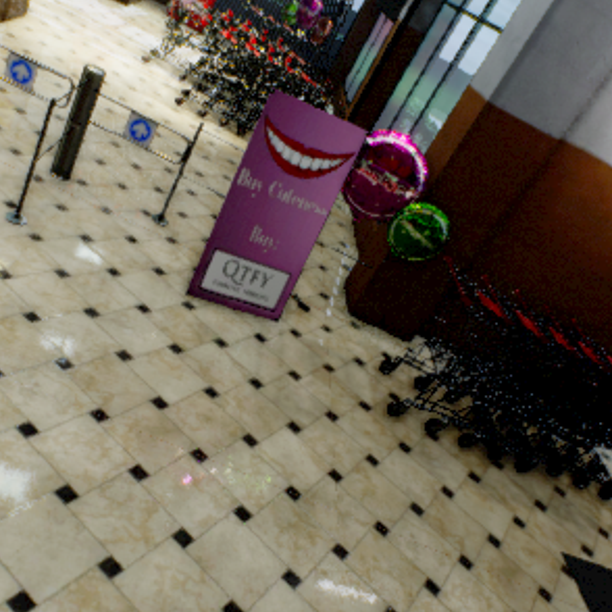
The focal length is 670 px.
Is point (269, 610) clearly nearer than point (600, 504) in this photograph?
Yes

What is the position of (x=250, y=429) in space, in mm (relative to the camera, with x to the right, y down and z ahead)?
(-373, 815, 4315)

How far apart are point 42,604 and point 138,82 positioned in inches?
316

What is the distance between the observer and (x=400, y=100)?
10531 mm

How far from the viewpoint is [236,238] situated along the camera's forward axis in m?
5.23

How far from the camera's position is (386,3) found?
1299cm

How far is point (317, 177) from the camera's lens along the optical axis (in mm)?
5222

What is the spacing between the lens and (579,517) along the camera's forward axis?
5524 mm

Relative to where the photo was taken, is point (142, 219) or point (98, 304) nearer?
point (98, 304)

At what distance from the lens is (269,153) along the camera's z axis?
16.5 feet

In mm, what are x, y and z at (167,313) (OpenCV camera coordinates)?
(-1053, 59, 4940)

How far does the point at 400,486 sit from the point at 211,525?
64.3 inches

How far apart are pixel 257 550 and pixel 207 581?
393mm

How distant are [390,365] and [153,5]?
11590mm

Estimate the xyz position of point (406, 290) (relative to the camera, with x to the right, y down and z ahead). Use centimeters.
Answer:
(92, -14, 636)

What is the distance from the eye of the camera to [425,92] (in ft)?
78.4

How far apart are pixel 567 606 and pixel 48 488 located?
136 inches

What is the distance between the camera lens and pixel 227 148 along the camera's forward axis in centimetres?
881

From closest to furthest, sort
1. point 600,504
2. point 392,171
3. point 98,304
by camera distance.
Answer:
point 98,304 → point 392,171 → point 600,504

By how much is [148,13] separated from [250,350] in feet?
34.9

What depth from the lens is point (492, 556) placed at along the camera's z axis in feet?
14.8

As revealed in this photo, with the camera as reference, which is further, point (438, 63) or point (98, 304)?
point (438, 63)

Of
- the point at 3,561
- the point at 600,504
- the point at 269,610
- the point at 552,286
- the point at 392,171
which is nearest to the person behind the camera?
the point at 3,561
